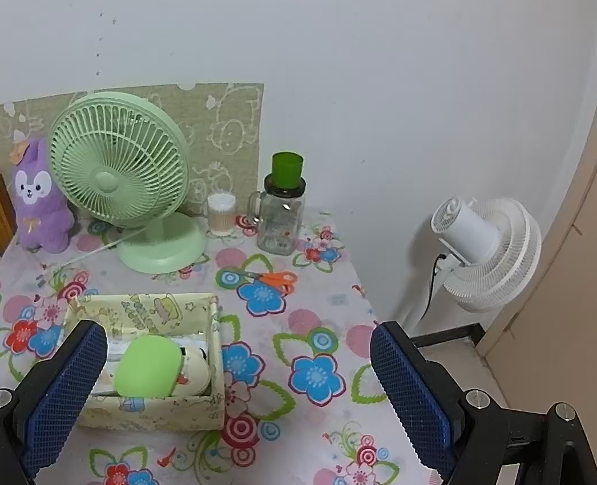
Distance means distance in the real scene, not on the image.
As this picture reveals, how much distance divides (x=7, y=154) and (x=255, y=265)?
1.870ft

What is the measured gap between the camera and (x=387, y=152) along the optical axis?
75.1 cm

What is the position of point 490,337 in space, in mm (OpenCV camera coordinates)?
(851, 410, 1332)

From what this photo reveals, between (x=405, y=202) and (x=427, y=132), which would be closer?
(x=427, y=132)

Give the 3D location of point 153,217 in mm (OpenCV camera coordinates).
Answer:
(-219, -38, 499)

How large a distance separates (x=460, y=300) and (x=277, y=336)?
1.638ft

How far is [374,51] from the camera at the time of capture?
0.598 metres

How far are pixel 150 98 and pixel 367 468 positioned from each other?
0.676 meters

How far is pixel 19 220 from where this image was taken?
52.2cm

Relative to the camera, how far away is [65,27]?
42.1cm

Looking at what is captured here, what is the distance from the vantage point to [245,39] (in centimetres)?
53.3

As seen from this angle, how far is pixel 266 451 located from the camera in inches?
14.78

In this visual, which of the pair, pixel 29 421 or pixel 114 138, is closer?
pixel 29 421

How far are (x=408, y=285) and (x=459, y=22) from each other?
76.4cm

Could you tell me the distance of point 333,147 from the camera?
0.714m

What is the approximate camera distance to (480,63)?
25.79 inches

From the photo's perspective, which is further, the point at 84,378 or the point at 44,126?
the point at 44,126

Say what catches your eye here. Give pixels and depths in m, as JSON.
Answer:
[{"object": "light green flat case", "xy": [148, 367], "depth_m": 0.364}, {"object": "yellow patterned box", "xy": [149, 411], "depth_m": 0.315}, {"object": "green desk fan", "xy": [126, 186], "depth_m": 0.419}, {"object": "white floor fan", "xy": [486, 254], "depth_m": 0.737}]
